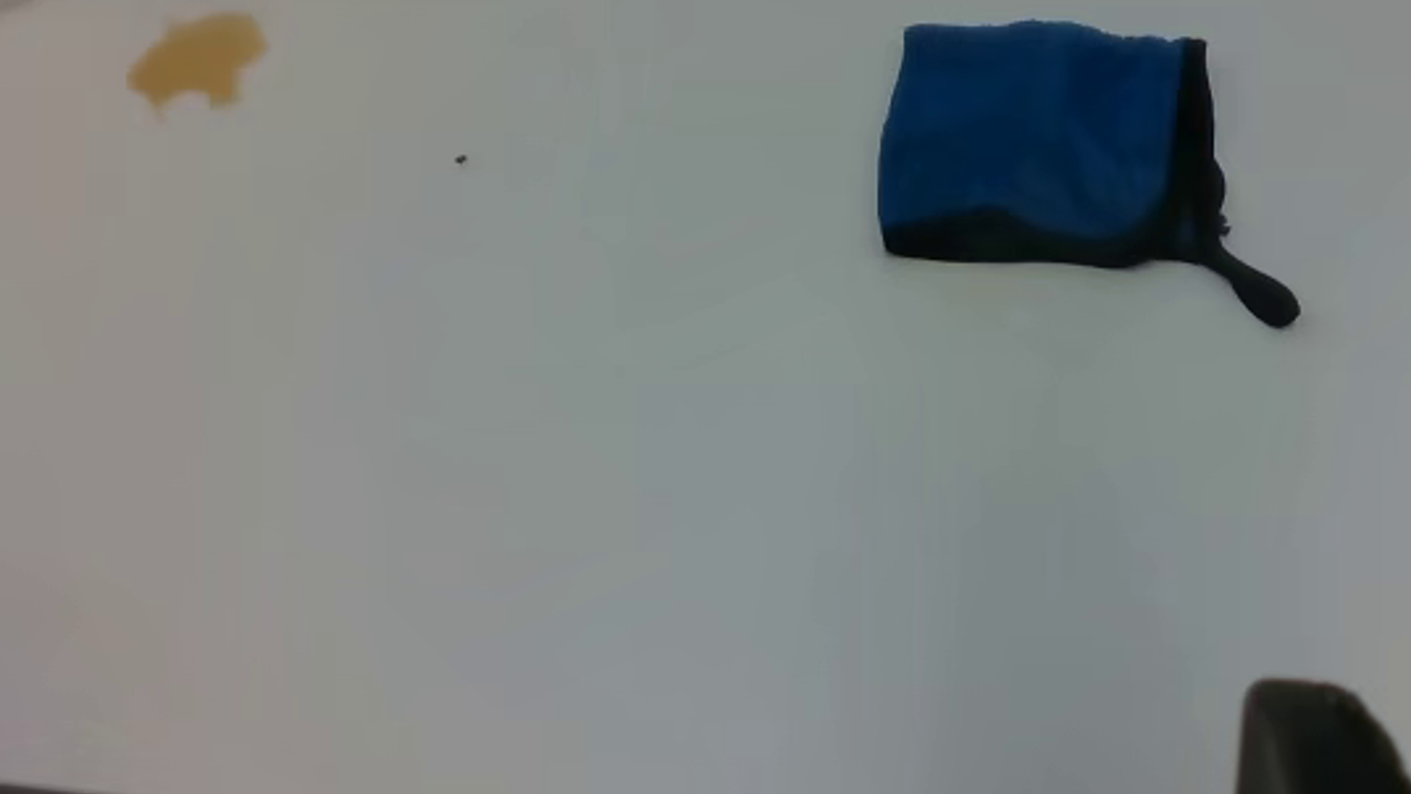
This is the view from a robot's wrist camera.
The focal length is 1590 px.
Can you tell how far the rag is from the camera? Answer: about 23 inches
Before I pick it up, is the stain wider than 3 inches? (yes/no) Answer: no
